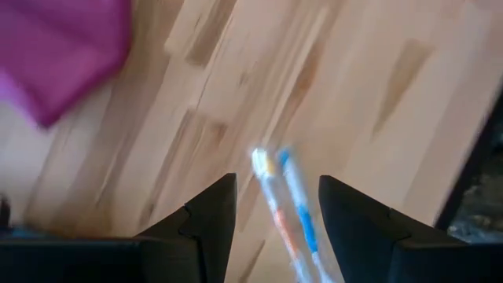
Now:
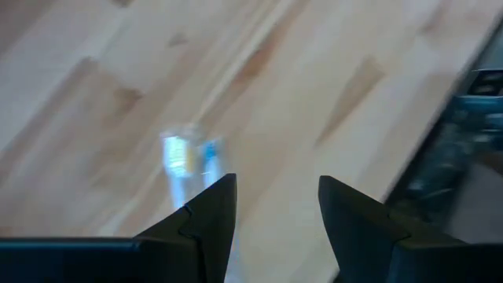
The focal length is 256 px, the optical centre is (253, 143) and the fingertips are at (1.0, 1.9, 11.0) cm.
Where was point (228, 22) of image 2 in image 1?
[277, 51]
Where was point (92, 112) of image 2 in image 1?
[198, 146]
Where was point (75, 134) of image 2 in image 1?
[190, 164]
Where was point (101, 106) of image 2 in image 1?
[203, 140]
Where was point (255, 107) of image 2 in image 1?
[312, 113]
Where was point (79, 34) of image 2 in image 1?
[182, 95]
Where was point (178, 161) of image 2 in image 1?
[263, 167]
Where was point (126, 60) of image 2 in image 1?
[213, 104]
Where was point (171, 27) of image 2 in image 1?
[237, 72]
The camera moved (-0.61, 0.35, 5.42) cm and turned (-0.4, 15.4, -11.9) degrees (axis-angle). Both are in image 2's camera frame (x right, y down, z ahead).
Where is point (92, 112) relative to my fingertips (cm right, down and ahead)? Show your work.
Match in image 1: (198, 146)
Lens distortion: small, but the parallax is too slight for a reliable depth
Estimated depth ~ 17.4 cm
Right of the camera ~ -11.1 cm
Down from the camera ~ -2.1 cm
Offset = (right, down, depth) - fingertips = (-11.1, -2.1, 17.4) - (1.0, 1.9, 11.0) = (-12.1, -4.0, 6.4) cm
Between the fingers? no
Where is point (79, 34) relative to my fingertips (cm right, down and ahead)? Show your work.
Match in image 1: (182, 95)
Lens distortion: small
With the camera's turn undone = (182, 95) rotated by (0.4, -15.4, 11.9) degrees = (114, 65)
Shift in x = 114 - 79 = 35 px
Pixels from centre = 114 - 253 = -139 px
Depth = (focal length * move right - pixels from centre * move ahead) / shift = (256 * (-0.61) - (-139) * 5.42) / 35 = (-156.16 - (-753.38)) / 35 = 597.22 / 35 = 17.1 cm
Right of the camera ~ -11.8 cm
Down from the camera ~ -7.4 cm
Offset = (right, down, depth) - fingertips = (-11.8, -7.4, 17.1) - (1.0, 1.9, 11.0) = (-12.8, -9.3, 6.1) cm
Between the fingers? no
